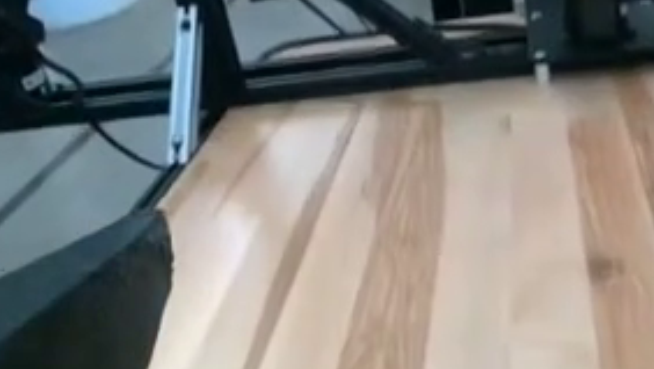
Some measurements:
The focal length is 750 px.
more distant: the point at (316, 207) or the point at (144, 230): The point at (316, 207).
more distant: the point at (216, 279) or the point at (536, 10): The point at (536, 10).
more distant: the point at (149, 172) or the point at (550, 293): The point at (149, 172).
direct distance the point at (216, 279)–the point at (536, 10): 436 mm.
